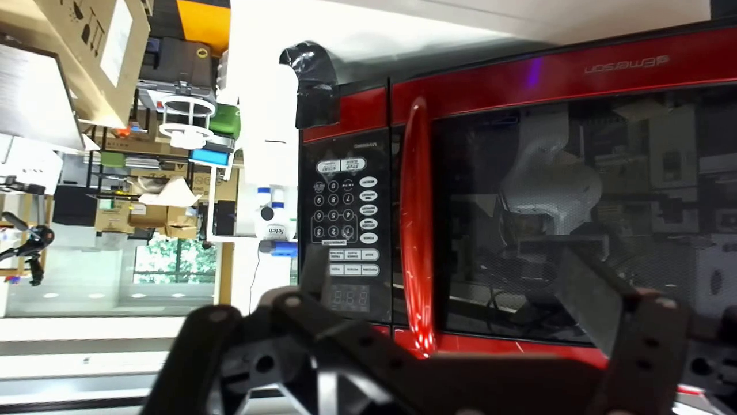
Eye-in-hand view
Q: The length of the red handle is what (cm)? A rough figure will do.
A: 21
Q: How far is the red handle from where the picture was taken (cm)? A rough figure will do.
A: 34
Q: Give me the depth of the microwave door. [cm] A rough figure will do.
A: 33
